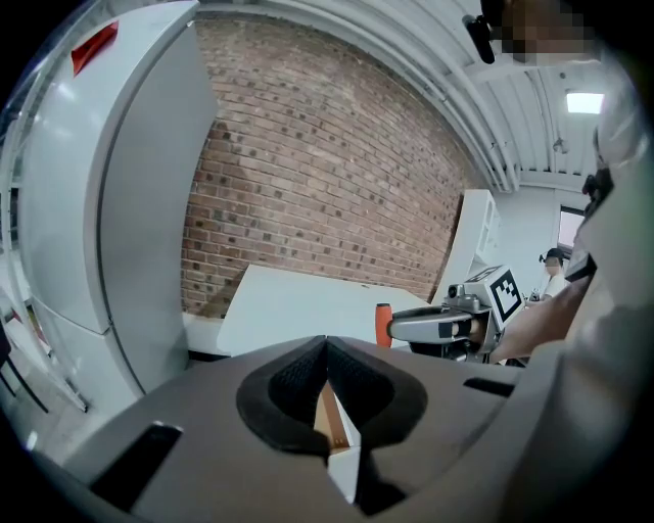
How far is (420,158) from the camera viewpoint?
1017 mm

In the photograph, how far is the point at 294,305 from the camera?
553 millimetres

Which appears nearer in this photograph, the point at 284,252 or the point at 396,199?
the point at 284,252

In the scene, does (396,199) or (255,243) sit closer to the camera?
(255,243)

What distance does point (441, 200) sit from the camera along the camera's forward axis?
1216 millimetres

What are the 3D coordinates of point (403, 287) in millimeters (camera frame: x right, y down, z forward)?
(709, 250, 1297)

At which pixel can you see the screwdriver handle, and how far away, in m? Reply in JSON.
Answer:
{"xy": [383, 326], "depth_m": 0.188}

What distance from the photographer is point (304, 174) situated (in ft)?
2.574

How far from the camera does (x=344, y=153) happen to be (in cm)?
82.4

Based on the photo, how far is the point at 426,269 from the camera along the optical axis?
1.360 meters

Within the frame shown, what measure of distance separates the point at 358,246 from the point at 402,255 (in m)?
0.447

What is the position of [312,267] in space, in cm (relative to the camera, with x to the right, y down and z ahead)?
(-7.7, 4.4, 94.6)

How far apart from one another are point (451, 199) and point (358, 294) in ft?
4.721

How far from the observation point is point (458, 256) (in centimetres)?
125.5

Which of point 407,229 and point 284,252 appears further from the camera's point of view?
point 407,229

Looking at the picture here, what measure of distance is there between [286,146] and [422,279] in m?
1.573

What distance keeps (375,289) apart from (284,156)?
1.007m

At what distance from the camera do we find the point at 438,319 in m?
0.153
